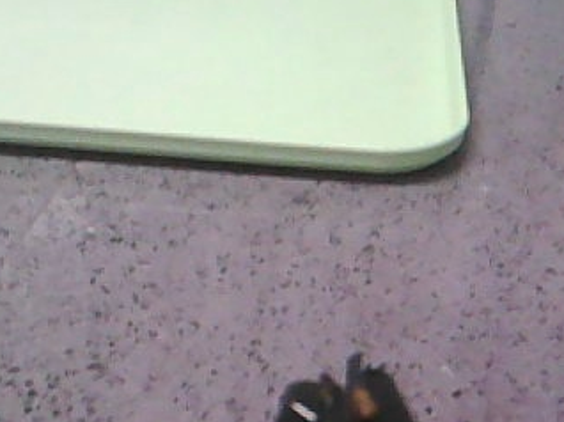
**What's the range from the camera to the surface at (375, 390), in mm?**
Estimated at 107 mm.

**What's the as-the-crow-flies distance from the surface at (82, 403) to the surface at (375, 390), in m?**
Around 0.127 m, point to point.

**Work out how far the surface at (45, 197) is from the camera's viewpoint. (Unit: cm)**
It's about 30.0 cm away.

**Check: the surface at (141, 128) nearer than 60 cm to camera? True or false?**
true

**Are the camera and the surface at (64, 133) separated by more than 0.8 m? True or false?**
false

